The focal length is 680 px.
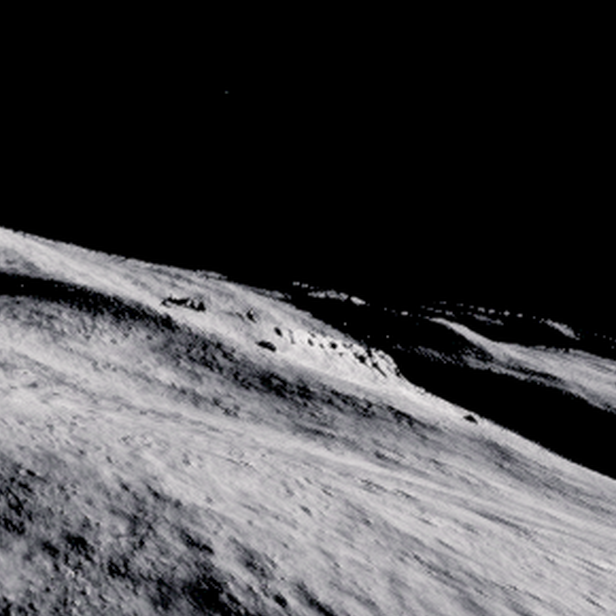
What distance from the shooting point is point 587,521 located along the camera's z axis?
46.9m

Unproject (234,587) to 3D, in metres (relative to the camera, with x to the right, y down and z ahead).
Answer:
(-1.21, 4.38, 11.32)

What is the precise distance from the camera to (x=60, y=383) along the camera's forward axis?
39.3m

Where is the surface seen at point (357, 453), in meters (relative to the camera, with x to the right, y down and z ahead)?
(3.20, 9.70, 47.75)

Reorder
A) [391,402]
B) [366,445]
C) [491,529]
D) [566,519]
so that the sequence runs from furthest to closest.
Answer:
[391,402], [366,445], [566,519], [491,529]

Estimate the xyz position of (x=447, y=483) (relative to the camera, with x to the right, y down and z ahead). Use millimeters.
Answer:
(8590, 10889, 45042)

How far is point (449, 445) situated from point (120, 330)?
122 ft

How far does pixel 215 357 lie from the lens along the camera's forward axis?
75.8m

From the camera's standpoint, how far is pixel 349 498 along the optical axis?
63.4 feet

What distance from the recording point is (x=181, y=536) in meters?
12.5

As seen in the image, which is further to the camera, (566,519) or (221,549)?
(566,519)

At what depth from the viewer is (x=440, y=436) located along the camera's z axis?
64.3m

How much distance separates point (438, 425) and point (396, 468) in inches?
1006

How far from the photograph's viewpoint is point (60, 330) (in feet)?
215

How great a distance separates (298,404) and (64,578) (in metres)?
53.2

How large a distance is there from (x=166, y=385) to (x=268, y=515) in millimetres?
43650

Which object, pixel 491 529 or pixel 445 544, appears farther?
pixel 491 529

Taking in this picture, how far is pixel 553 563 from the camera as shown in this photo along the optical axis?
18499 mm

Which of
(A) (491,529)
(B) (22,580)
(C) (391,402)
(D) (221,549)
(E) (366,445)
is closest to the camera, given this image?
(B) (22,580)

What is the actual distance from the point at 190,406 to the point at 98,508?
1510 inches

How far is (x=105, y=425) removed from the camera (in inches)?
787

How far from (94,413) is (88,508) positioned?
39.5 feet

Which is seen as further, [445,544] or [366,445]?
[366,445]
